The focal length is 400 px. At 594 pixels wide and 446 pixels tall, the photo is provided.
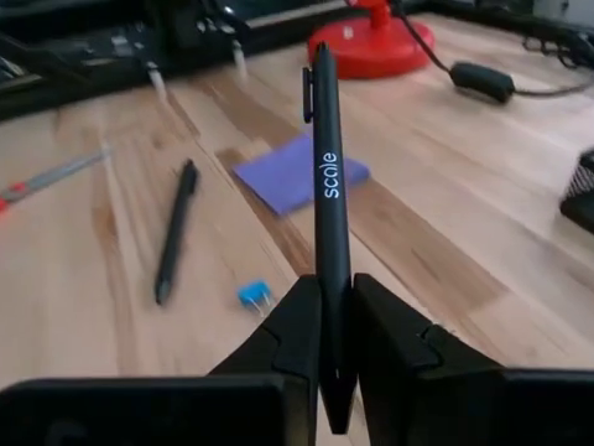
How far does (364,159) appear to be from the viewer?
31.0 centimetres

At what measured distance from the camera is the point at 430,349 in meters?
0.065

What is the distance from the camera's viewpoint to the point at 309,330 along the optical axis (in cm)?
7.3

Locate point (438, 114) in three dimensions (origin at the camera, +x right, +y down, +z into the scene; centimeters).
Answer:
(12.6, -9.6, 35.5)

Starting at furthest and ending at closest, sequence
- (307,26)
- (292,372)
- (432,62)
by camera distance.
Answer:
(307,26) > (432,62) > (292,372)

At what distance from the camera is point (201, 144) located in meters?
0.358

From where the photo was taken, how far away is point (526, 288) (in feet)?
0.655

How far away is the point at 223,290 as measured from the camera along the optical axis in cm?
21.9

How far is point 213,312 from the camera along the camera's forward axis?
8.20 inches

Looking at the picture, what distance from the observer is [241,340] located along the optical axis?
0.194 meters

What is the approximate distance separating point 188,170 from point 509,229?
225 millimetres

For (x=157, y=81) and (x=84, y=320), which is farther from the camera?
(x=157, y=81)

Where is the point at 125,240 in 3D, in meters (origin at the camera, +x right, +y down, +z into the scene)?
(-0.112, 0.012, 0.262)

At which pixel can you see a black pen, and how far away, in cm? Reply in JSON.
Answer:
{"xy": [326, 186], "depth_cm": 12.0}

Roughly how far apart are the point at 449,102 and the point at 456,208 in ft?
0.528

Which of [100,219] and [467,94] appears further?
[467,94]

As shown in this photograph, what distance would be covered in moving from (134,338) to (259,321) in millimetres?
63

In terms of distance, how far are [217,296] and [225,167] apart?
134 mm
